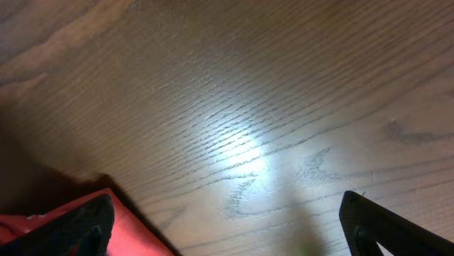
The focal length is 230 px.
fingertips to the red fabric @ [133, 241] along approach axis = 11 centimeters
the red fabric lateral displacement from the jaws = 11 centimeters left
up/down move to align with the red fabric (tool frame) = 16 centimeters down
